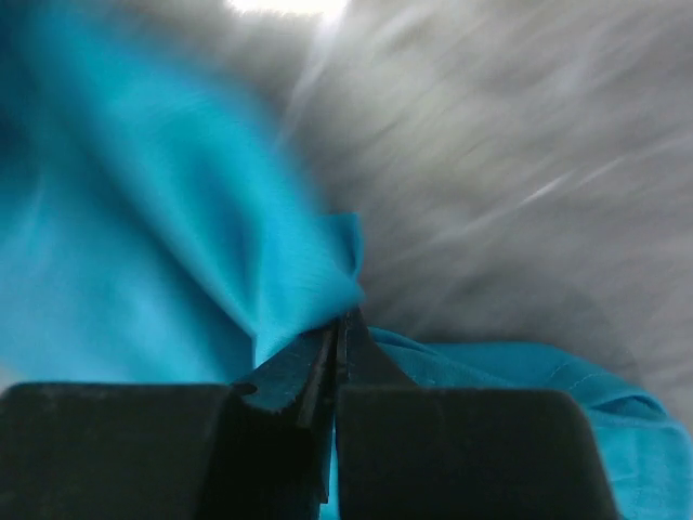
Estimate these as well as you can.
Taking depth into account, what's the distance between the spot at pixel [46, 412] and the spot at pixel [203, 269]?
Just about 127 mm.
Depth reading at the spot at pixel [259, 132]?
About 141 mm from the camera.
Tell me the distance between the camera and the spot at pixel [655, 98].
Close to 119 mm.
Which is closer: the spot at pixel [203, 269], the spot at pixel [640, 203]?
The closer one is the spot at pixel [640, 203].
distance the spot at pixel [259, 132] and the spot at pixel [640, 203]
I get 124 mm.
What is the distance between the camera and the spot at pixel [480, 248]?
The spot at pixel [480, 248] sits about 147 mm away.
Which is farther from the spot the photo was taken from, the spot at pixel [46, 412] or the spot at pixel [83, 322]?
The spot at pixel [83, 322] is deeper.
